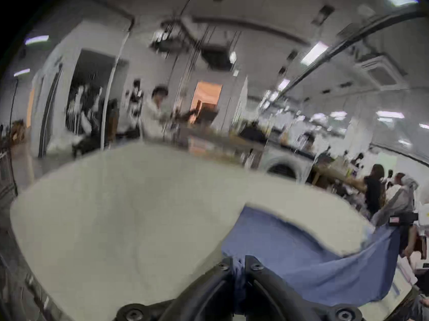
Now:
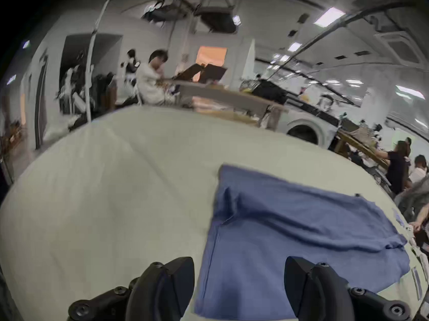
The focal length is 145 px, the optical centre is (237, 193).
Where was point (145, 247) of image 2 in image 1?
[159, 232]
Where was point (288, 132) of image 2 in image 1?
[268, 170]
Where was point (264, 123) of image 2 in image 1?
[249, 162]
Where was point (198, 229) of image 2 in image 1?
[190, 227]
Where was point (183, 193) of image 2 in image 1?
[182, 208]
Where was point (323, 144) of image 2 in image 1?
[301, 179]
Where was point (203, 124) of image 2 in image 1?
[196, 164]
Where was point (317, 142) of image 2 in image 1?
[295, 178]
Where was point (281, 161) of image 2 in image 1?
[252, 193]
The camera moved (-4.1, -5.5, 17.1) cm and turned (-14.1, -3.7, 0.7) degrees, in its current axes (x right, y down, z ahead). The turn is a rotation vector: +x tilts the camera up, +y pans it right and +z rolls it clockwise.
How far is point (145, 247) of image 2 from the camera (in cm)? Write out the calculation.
Same point in image 1: (159, 232)
Lens distortion: too large to triangulate
Depth by eye: about 15.9 cm
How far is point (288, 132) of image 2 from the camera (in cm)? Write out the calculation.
Same point in image 1: (268, 170)
Lens distortion: too large to triangulate
Depth by eye: about 121.4 cm
